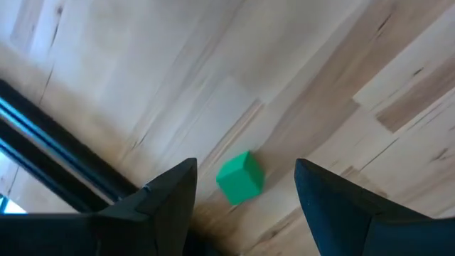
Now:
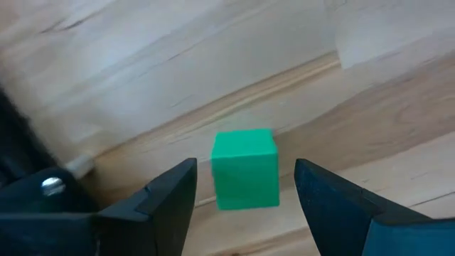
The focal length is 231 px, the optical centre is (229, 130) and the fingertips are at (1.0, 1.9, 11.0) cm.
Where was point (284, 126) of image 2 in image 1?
[255, 147]
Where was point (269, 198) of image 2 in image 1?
[248, 191]
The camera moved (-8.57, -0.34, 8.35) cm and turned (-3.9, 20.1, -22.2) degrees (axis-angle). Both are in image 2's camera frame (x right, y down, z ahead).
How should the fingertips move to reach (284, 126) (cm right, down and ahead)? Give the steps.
Same point in image 1: (255, 147)
Lens distortion: small
Without the rotation = (255, 147) rotated by (3.9, -20.1, 22.2) degrees = (169, 125)
Parallax in x = 169 - 284 = -115 px
Pixels from centre = 169 - 229 = -60 px
Depth = (focal length × move right - pixels from centre × move ahead) / parallax = (231 × (-8.57) - (-60) × 8.35) / (-115) = (-1979.67 - (-501)) / (-115) = -1478.67 / (-115) = 12.9 cm
Right of the camera = (x - centre x) × depth / focal length = (284 - 229) × 12.9 / 231 = 3.1 cm
Down from the camera = (y - centre y) × depth / focal length = (126 - 130) × 12.9 / 231 = -0.2 cm
From the fingertips = (right, down, depth) - fingertips = (3.1, -0.2, 12.9) - (1.0, 1.9, 11.0) = (2.1, -2.1, 1.9) cm
Is that point where the fingertips would close? no
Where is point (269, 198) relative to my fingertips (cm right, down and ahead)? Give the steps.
Same point in image 1: (248, 191)
Lens distortion: small
Without the rotation = (248, 191) rotated by (3.9, -20.1, 22.2) degrees = (145, 164)
Parallax in x = 145 - 269 = -124 px
Pixels from centre = 145 - 229 = -84 px
Depth = (focal length × move right - pixels from centre × move ahead) / parallax = (231 × (-8.57) - (-84) × 8.35) / (-124) = (-1979.67 - (-701.4)) / (-124) = -1278.27 / (-124) = 10.3 cm
Right of the camera = (x - centre x) × depth / focal length = (269 - 229) × 10.3 / 231 = 1.8 cm
Down from the camera = (y - centre y) × depth / focal length = (198 - 130) × 10.3 / 231 = 3.0 cm
From the fingertips = (right, down, depth) - fingertips = (1.8, 3.0, 10.3) - (1.0, 1.9, 11.0) = (0.8, 1.1, -0.7) cm
Is that point where the fingertips would close? yes
